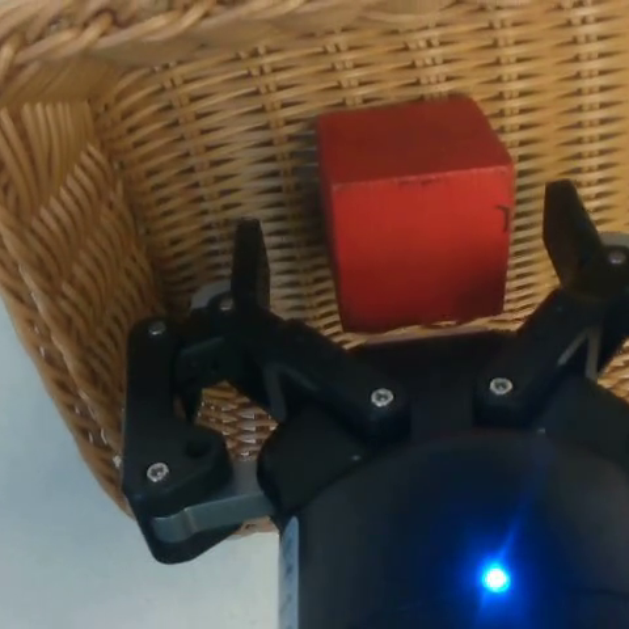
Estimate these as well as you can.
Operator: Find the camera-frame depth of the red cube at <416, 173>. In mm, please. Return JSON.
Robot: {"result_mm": 206}
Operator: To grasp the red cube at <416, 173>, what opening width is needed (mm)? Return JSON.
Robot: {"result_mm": 49}
